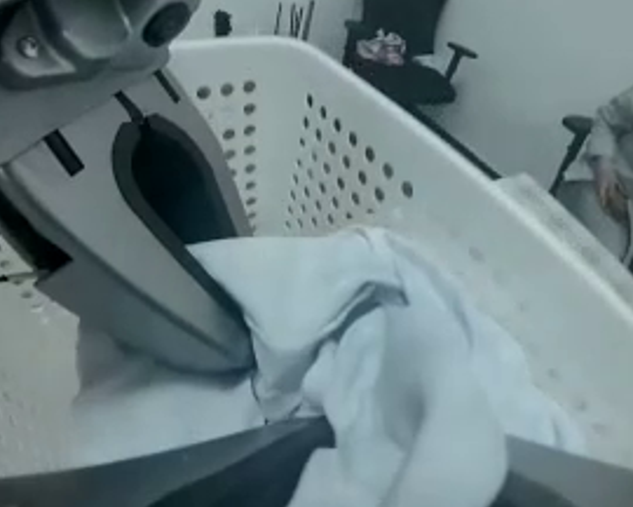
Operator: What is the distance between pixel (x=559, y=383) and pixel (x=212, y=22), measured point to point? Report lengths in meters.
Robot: 1.94 m.
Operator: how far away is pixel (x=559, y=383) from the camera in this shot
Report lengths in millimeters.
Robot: 127 mm.
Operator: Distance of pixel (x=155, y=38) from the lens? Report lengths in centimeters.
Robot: 10 cm.
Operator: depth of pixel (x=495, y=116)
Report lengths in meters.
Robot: 1.57 m.
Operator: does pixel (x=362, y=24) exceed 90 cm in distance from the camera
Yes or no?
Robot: Yes.
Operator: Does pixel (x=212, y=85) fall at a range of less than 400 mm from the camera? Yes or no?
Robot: Yes.
